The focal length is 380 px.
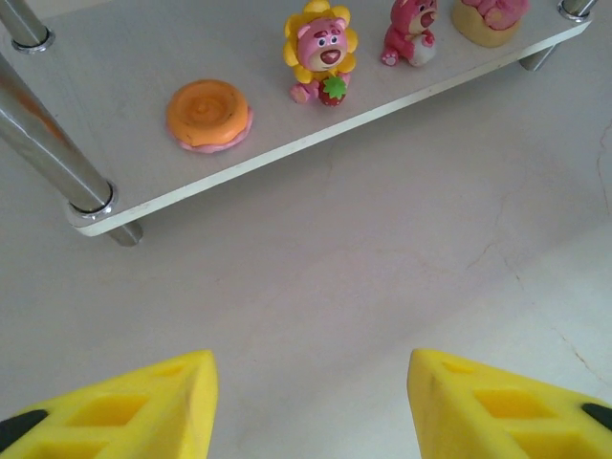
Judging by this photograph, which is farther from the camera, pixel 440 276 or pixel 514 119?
pixel 514 119

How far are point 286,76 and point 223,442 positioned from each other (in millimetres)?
276

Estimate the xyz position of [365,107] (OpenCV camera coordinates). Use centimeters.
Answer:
(4.7, -9.6, 29.7)

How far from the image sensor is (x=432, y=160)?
36.1 cm

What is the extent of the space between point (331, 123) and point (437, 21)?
15.8cm

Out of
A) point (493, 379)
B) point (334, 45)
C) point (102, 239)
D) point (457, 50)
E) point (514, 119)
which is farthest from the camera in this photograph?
point (514, 119)

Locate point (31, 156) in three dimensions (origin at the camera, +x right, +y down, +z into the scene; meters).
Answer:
(-0.137, -0.036, 0.186)

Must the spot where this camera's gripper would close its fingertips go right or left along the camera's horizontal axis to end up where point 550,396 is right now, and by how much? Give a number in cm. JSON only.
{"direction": "right", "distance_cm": 4.2}

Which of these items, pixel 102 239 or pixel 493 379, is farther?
pixel 102 239

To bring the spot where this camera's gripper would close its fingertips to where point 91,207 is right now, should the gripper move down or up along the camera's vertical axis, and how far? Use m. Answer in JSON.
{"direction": "up", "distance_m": 0.048}

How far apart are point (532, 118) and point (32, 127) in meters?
0.430

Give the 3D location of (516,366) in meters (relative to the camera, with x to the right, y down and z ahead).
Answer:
(0.164, 0.107, 0.290)

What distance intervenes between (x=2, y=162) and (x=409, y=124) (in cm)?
37.6

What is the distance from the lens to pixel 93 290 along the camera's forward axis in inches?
11.43

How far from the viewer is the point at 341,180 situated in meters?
0.345

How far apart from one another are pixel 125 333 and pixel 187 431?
238 mm

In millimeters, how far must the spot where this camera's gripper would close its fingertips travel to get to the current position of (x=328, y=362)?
200

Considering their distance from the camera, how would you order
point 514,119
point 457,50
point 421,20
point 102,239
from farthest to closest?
point 514,119 > point 457,50 > point 102,239 > point 421,20

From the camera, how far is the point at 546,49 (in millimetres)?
393

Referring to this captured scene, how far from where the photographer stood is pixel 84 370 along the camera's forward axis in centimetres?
26.8

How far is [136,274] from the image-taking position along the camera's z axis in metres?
0.298

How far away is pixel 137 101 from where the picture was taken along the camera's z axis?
0.283 m

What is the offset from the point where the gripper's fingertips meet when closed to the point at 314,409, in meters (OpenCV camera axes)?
(0.004, 0.095, 0.175)

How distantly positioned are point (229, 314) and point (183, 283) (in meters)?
0.045

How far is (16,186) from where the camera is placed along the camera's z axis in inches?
12.54

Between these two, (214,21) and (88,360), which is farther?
(214,21)

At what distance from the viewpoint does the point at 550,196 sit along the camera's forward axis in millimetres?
354
